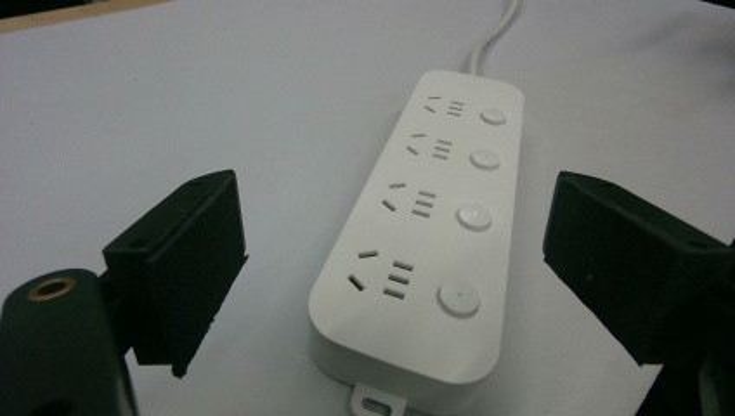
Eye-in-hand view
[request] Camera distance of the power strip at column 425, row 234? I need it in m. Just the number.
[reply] 0.162
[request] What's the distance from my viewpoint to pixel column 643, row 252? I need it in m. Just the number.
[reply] 0.072
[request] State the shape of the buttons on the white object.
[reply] The buttons are round.
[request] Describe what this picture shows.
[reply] A white power strip with four outlets and four round buttons lies on a pale surface between two dark gripper fingers.
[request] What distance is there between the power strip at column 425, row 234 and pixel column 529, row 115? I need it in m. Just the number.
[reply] 0.176
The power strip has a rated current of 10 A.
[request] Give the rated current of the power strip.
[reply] 10 A
